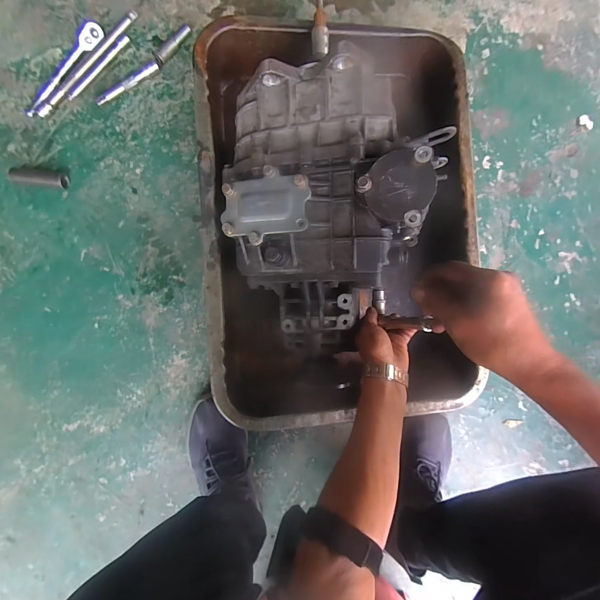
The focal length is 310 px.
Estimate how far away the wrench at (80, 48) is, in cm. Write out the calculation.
Edge pixels: (98, 23), (28, 116)
Actual size across the view ≈ 20.1 cm
Size in the image = sqrt((98 - 28)^2 + (116 - 23)^2) = 116 px
Depth = focal length * actual size / size in the image = 310 * 20.1 / 116 = 53.7 cm
